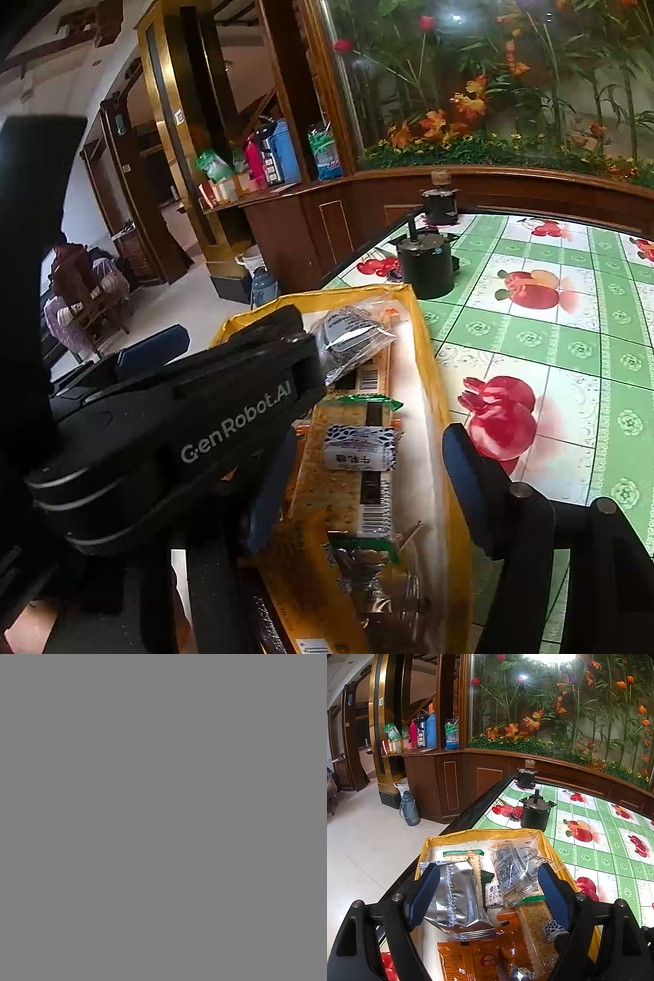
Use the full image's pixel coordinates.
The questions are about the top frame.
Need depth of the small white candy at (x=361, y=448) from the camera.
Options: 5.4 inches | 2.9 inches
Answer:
5.4 inches
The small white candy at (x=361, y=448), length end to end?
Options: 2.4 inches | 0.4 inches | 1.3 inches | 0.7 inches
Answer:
1.3 inches
